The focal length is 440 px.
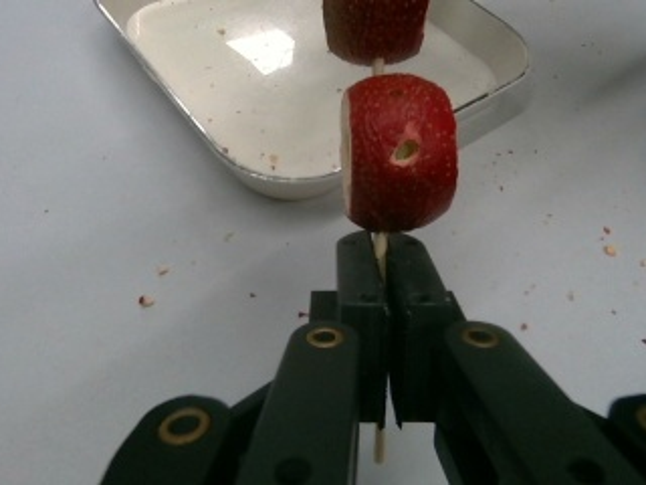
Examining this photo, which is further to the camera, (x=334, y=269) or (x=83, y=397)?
(x=334, y=269)

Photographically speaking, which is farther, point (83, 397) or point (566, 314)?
point (566, 314)

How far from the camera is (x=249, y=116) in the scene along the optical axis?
17.3cm

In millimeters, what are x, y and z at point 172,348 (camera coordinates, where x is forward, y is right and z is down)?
(124, -42, 30)

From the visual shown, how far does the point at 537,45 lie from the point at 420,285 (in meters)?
0.21

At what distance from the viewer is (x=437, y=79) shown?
0.20 metres

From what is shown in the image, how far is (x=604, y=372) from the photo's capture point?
131 millimetres

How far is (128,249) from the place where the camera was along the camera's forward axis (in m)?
0.14

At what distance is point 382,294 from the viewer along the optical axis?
79 millimetres

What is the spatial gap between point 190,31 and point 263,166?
0.286 feet

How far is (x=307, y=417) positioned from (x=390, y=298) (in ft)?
0.12

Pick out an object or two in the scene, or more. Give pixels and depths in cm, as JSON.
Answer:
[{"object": "thin wooden skewer", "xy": [380, 247], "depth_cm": 9.2}]

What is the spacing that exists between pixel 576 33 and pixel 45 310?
0.922 ft

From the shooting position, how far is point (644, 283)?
0.494 ft

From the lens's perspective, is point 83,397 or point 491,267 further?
point 491,267

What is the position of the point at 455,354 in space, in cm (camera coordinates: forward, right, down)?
(6.5, 2.0, 1.7)

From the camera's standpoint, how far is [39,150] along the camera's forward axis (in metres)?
0.16

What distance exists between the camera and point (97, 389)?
116mm
